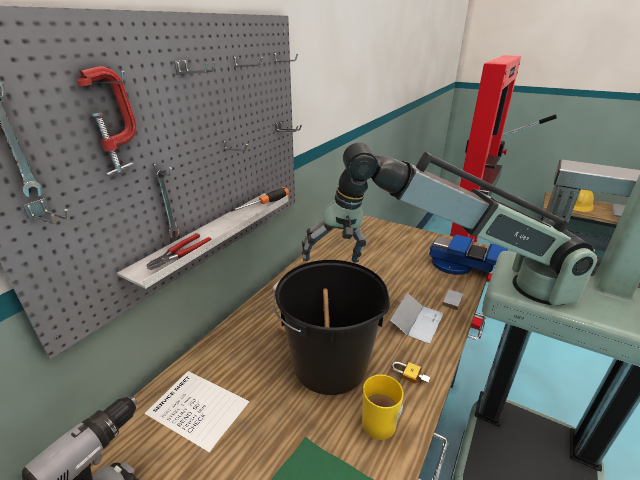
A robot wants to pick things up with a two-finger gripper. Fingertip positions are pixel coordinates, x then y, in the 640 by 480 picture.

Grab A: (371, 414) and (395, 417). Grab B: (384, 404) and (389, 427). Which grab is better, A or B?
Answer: B

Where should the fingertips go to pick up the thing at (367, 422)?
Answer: [[360, 406], [401, 415]]

